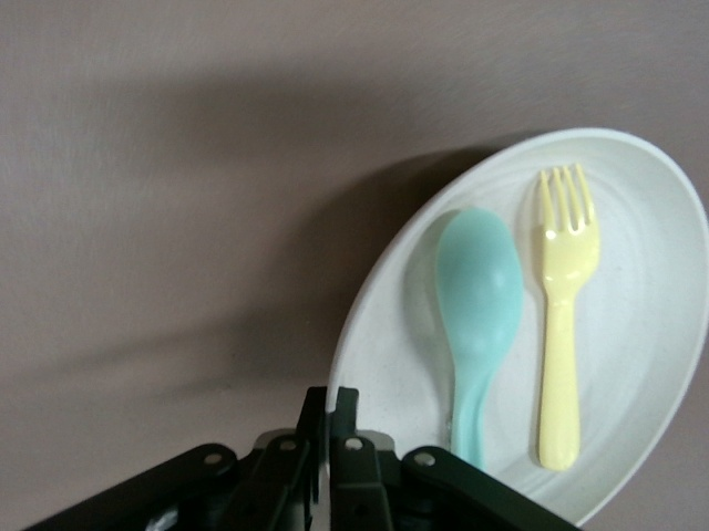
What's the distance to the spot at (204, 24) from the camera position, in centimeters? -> 13.6 centimeters.
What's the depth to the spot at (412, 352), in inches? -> 6.8 inches.
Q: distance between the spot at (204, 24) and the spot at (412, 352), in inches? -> 5.4 inches.
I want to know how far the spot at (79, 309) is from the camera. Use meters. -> 0.151 meters.
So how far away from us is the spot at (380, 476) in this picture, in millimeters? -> 106 millimeters.
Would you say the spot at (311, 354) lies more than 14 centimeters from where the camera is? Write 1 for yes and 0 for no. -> 1
